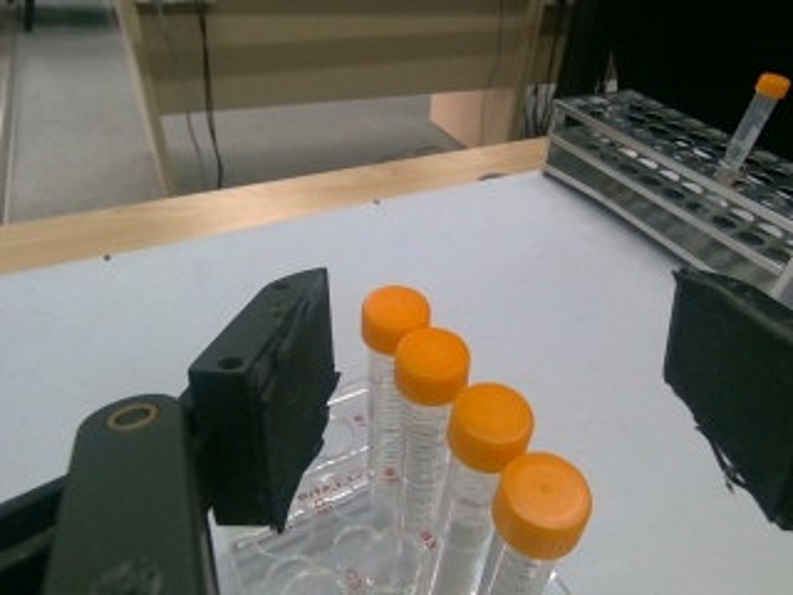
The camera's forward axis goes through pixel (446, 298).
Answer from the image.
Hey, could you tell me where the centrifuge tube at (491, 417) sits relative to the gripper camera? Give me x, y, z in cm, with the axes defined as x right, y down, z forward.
[1.1, 3.0, 13.3]

